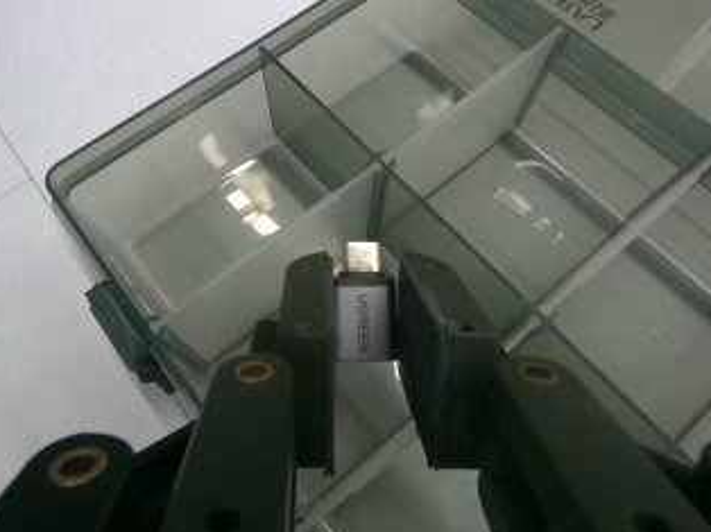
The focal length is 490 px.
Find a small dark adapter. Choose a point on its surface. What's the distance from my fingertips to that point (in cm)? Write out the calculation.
Where the fingertips would meet: at (359, 299), depth ≈ 11.2 cm
Small dark adapter: at (363, 286), depth ≈ 9.2 cm
Forward = object depth − fingertip depth = 9.2 − 11.2 = -2.0 cm
Right of the fingertips ≈ -0.1 cm
Down from the fingertips ≈ -0.4 cm
Straight-line distance = √(forward² + right² + down²) = √((-2.0)² + (-0.1)² + (-0.4)²) = 2.0 cm
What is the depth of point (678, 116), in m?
0.12
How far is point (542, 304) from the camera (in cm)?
13.5
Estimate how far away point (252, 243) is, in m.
0.15
